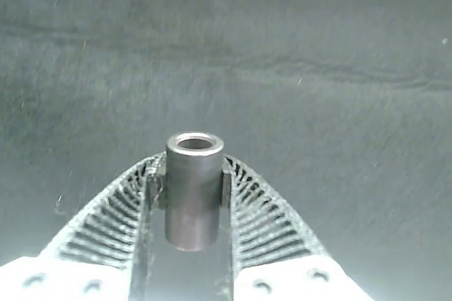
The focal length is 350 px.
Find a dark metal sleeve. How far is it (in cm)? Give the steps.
Position in the image: (194, 199)
Edge pixels: (191, 250), (195, 133)
Size in the image = sqrt((195 - 191)^2 + (250 - 133)^2) = 117 px
Real size ≈ 4.2 cm
Depth = focal length * real size / size in the image = 350 * 4.2 / 117 = 12.6 cm
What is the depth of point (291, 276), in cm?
7.6
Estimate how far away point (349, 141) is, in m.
0.30
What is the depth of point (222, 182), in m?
0.12
